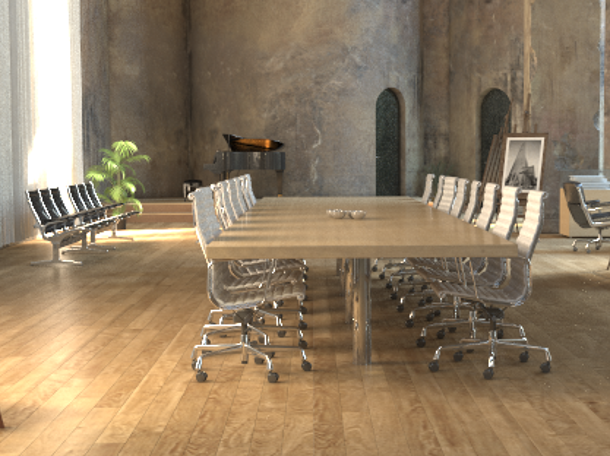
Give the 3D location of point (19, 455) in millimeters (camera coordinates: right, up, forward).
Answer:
(-1159, -934, 5376)

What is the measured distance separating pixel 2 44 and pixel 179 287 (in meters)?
5.98

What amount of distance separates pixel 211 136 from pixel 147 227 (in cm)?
526

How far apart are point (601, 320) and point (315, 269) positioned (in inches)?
195

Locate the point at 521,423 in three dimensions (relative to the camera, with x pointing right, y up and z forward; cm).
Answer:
(99, -89, 579)

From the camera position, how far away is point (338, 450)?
532 cm

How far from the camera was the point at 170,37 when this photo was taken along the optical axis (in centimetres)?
2725

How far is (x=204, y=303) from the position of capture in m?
10.8

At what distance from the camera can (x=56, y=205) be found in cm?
1594

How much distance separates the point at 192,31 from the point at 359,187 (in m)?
4.91

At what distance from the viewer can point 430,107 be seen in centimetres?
2804

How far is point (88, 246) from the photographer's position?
1701 cm

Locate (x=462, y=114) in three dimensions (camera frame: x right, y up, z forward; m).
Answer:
(3.39, 2.43, 27.44)

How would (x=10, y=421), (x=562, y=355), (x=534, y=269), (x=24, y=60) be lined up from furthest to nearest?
(x=24, y=60) > (x=534, y=269) > (x=562, y=355) > (x=10, y=421)

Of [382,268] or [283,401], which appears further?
[382,268]

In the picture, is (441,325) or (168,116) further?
(168,116)

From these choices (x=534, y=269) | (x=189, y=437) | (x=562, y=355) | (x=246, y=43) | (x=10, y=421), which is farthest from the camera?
(x=246, y=43)

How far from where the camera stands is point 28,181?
18089mm

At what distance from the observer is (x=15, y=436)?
574 cm

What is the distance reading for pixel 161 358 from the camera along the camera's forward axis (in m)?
7.84

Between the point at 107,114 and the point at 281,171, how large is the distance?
12.3 feet

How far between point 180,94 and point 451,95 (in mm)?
5781
